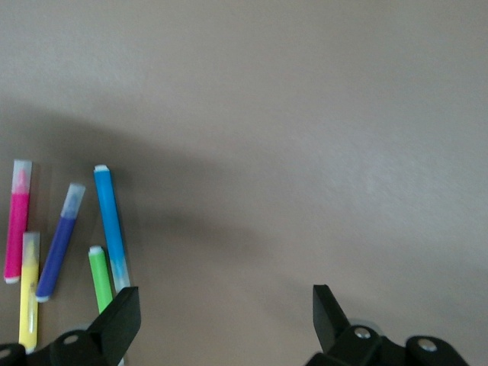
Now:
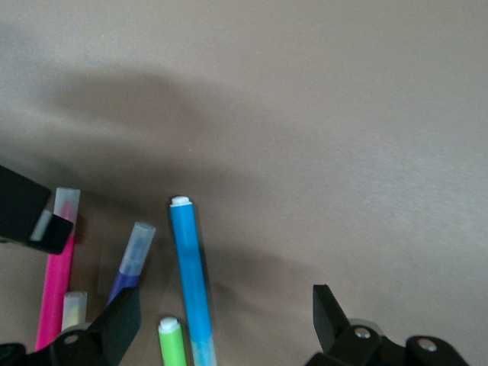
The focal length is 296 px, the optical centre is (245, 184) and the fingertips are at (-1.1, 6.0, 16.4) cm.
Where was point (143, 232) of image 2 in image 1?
[76, 190]
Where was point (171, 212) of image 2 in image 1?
[95, 176]
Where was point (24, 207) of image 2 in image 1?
out of view
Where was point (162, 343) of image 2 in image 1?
[91, 262]
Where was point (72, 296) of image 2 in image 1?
[29, 234]
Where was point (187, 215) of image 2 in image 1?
[106, 178]
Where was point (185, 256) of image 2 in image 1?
[104, 206]
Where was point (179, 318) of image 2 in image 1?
[103, 246]
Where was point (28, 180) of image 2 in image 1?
out of view
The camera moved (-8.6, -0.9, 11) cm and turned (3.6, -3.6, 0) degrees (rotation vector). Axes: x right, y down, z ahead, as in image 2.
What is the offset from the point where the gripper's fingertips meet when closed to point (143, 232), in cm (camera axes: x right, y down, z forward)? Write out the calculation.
Match in image 1: (76, 190)
Lens distortion: small
With the camera's turn undone = (76, 190) rotated by (-3.6, 3.6, 0) degrees = (99, 208)
Parallax in x = 99 - 143 = -44 px
Pixels from centre = 99 - 245 = -146 px
Depth = (focal length * move right - pixels from centre * move ahead) / parallax = (296 * (-8.6) - (-146) * 11) / (-44) = (-2545.6 - (-1606)) / (-44) = -939.6 / (-44) = 21.4 cm
Right of the camera = (x - centre x) * depth / focal length = (143 - 245) * 21.4 / 296 = -7.4 cm
Down from the camera = (y - centre y) * depth / focal length = (232 - 184) * 21.4 / 296 = 3.5 cm
From the fingertips = (right, down, depth) - fingertips = (-7.4, 3.5, 21.4) - (-1.1, 6.0, 16.4) = (-6.3, -2.5, 5.0) cm
Between the fingers? no
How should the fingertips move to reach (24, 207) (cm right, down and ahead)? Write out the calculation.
Match in image 1: out of view, so can't triangulate
Depth by eye ≈ 15.1 cm
Right of the camera = (x - centre x) * depth / focal length = (24 - 245) * 15.1 / 296 = -11.3 cm
Down from the camera = (y - centre y) * depth / focal length = (207 - 184) * 15.1 / 296 = 1.2 cm
From the fingertips = (right, down, depth) - fingertips = (-11.3, 1.2, 15.1) - (-1.1, 6.0, 16.4) = (-10.2, -4.8, -1.3) cm
Between the fingers? no
